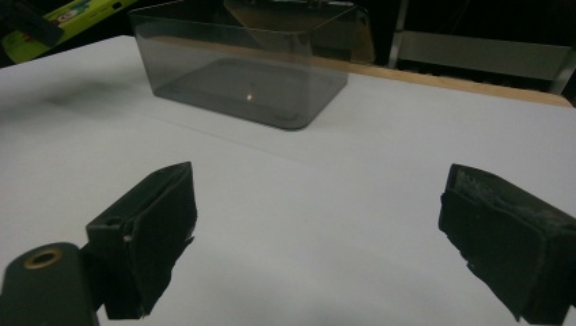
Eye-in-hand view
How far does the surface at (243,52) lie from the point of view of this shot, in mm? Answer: It's 279 mm away.
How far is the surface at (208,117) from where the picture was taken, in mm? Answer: Roughly 336 mm from the viewpoint.
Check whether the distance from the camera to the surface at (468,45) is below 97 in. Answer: yes
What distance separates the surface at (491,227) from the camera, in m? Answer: About 0.073 m.
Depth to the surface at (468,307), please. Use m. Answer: Close to 0.160 m.
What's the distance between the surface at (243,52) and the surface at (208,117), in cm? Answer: 9.2 cm or so.
